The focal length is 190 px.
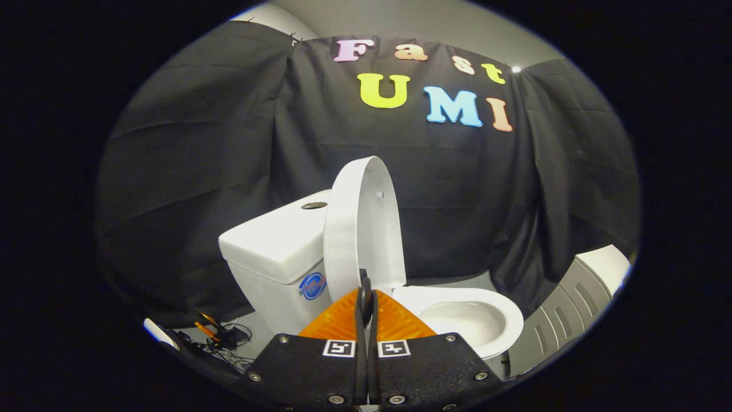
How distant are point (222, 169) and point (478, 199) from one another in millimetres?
1336

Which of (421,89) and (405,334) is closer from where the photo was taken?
(405,334)

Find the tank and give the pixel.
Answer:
[275, 246]

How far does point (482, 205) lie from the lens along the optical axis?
0.968m

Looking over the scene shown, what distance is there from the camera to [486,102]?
2.705 ft

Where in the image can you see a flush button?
(314,205)

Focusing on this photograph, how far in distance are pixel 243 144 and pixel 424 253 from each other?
1.193 metres

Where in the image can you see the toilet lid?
[366, 222]

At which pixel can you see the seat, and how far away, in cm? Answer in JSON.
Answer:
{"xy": [486, 312], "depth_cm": 37.3}

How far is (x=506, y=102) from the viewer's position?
79.3 cm

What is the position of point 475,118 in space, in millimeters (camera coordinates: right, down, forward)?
(625, -656, 863)

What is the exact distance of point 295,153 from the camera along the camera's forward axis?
900mm

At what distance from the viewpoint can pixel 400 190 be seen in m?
0.989

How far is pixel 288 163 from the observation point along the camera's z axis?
89.9 centimetres

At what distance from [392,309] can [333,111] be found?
110.2 cm

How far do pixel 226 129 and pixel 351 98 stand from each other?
0.707 metres

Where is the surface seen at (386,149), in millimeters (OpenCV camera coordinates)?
(79, -401, 956)

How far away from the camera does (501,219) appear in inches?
38.59

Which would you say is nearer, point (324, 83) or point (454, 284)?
point (324, 83)

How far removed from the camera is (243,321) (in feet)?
1.966

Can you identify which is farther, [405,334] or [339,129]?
[339,129]
